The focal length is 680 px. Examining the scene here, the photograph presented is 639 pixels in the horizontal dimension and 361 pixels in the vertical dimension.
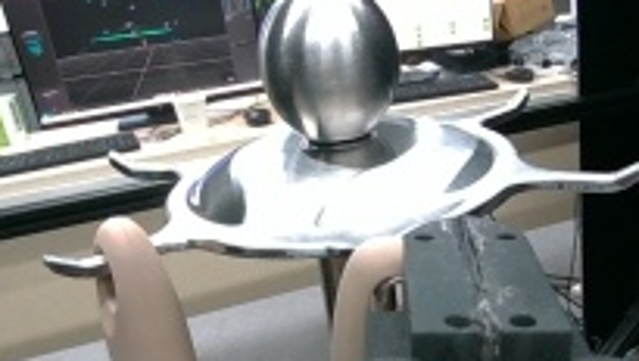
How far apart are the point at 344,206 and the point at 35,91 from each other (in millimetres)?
1947

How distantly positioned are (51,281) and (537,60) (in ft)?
4.733

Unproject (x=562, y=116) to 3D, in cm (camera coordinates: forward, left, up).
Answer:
(129.5, -48.0, 12.7)

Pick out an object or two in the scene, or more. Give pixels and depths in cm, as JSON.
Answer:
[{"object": "egg-shaped knob", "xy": [328, 57], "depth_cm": 14.5}]

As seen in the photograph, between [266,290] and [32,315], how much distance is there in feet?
1.783

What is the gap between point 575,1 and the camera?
1301 millimetres

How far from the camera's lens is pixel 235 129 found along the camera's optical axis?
1.707 meters

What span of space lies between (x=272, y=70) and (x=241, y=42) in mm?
1873

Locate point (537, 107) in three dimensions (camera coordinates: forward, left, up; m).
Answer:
(1.288, -0.426, 0.143)

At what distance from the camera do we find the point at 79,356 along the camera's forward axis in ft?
7.710

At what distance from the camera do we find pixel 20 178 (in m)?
1.531

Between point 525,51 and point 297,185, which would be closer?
point 297,185

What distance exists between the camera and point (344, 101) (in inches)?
5.80

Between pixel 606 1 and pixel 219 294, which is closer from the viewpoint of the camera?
pixel 606 1

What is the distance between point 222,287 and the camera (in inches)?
68.42

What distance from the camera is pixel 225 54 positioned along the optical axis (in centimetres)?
197.8

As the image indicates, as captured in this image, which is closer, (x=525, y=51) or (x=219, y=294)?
(x=219, y=294)

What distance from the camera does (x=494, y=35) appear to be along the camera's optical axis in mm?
2092
